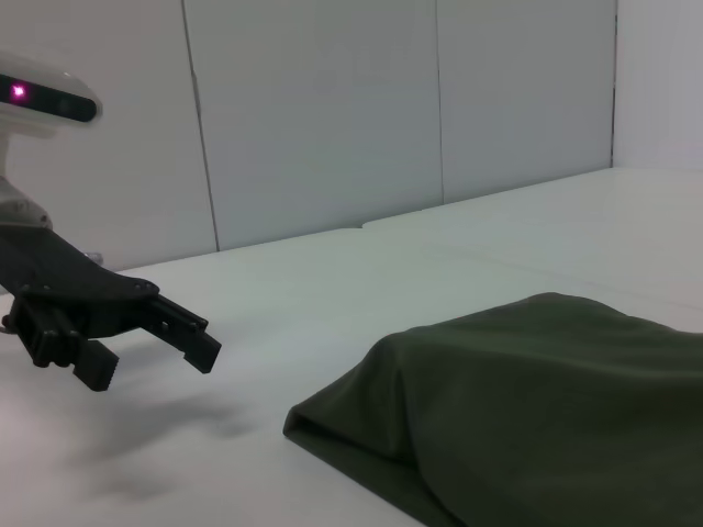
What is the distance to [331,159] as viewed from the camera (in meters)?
0.950

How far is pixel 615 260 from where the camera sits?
691mm

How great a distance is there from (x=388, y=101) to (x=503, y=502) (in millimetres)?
756

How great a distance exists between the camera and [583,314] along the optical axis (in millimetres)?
532

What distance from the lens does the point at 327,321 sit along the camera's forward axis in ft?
1.936

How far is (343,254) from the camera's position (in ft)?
2.685

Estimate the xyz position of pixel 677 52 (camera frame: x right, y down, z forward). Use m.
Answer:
(0.529, -0.354, 1.113)

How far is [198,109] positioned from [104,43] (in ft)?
0.416

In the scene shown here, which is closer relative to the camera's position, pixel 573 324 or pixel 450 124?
pixel 573 324

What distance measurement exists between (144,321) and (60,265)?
61mm

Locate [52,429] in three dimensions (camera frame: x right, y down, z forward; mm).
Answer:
(-199, 107, 437)

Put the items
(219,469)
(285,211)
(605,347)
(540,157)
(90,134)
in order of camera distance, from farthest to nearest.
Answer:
(540,157) → (285,211) → (90,134) → (605,347) → (219,469)

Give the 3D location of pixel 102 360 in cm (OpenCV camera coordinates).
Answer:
(-13.6, 5.1, 35.6)

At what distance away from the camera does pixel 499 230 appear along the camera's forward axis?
873 mm

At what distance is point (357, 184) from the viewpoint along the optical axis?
3.229 feet

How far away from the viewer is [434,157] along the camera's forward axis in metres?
1.052

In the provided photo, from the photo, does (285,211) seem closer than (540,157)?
Yes

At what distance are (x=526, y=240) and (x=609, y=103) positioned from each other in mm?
565

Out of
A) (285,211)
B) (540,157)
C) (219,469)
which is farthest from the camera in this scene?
(540,157)

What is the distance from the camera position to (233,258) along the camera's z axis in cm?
84.2

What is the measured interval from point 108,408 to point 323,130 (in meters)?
0.567

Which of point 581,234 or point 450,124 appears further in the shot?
point 450,124

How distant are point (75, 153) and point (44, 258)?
39.0cm
